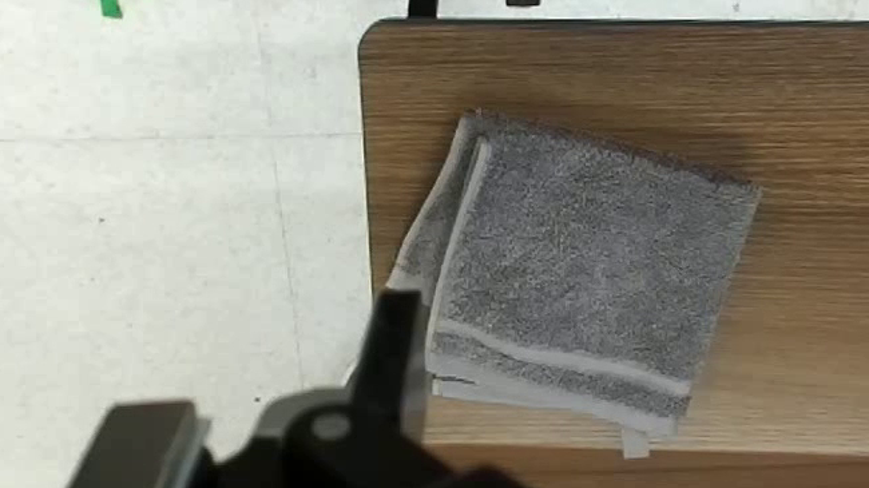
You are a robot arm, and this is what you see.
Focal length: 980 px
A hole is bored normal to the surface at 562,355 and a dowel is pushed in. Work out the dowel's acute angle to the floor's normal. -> Approx. 6 deg
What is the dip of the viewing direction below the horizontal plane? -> Approx. 65 deg
